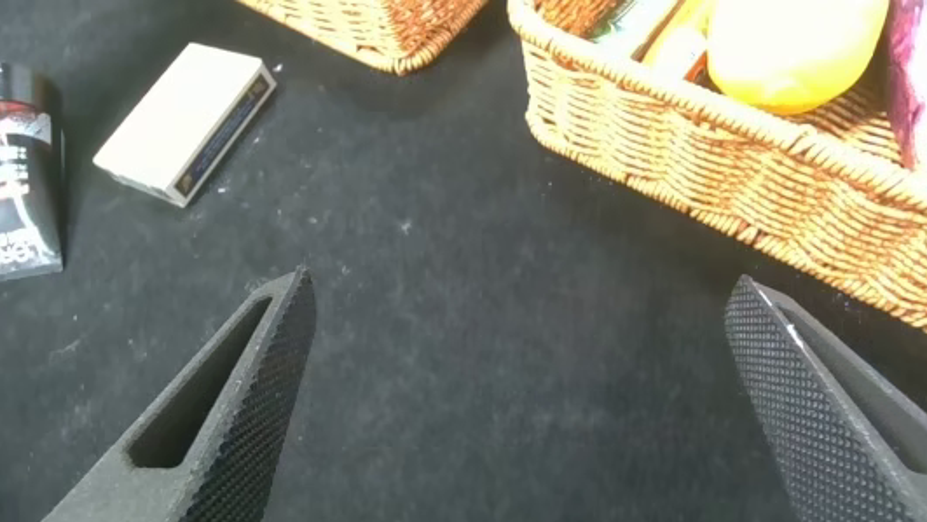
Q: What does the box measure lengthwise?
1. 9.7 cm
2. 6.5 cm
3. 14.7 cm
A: 1
